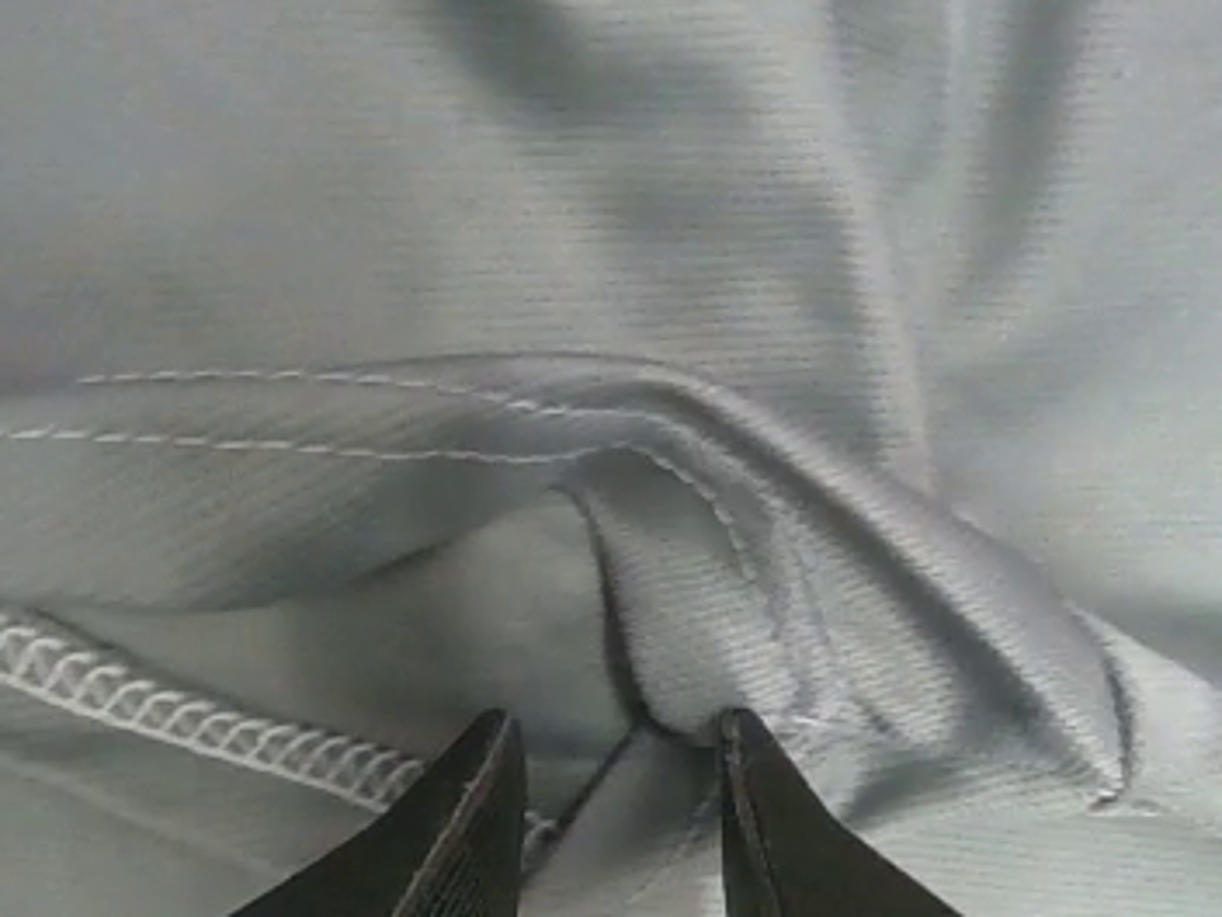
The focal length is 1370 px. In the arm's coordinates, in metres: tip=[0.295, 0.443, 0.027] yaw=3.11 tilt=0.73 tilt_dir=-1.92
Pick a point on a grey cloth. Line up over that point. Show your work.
Grey cloth: pixel (237, 237)
Going straight down, the gripper lands at: (598, 721)
Offset right in the picture ≈ -0.037 m
Offset up in the picture ≈ 0.054 m
Picture right, in the arm's axes = (cos(yaw), sin(yaw)) = (cos(3.11), sin(3.11)) = (-1.000, 0.032)
Picture up, in the arm's axes = (-sin(yaw), cos(yaw)) = (-0.032, -1.000)
Move = offset right × picture right + offset up × picture up = -0.037 × (-1.000, 0.032) + 0.054 × (-0.032, -1.000) = (0.035, -0.055) m
Goal = tip + move = (0.295, 0.443) + (0.035, -0.055) = (0.330, 0.388) m
Distance to move = √(0.035² + (-0.055)²) = 0.065 m
Lined up before the move (within 0.02 m)? 0.065 ≥ 0.02, so no
